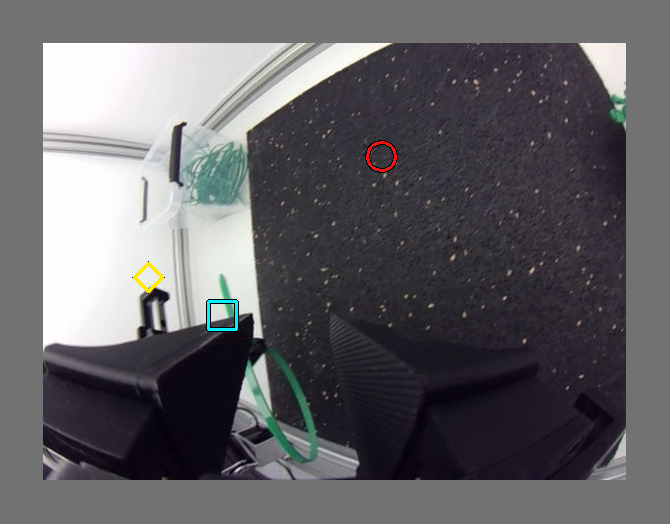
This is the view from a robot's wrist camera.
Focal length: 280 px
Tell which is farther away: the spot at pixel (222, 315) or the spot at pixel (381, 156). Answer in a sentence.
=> Of the spot at pixel (222, 315) and the spot at pixel (381, 156), the camera is farther from the spot at pixel (222, 315).
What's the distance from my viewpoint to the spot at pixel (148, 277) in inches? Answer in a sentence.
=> The estimated depth of the spot at pixel (148, 277) from the camera is 25.6 in.
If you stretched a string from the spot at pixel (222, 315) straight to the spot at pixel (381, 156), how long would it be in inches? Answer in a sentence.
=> The 3D distance between the spot at pixel (222, 315) and the spot at pixel (381, 156) comes to 19.6 in.
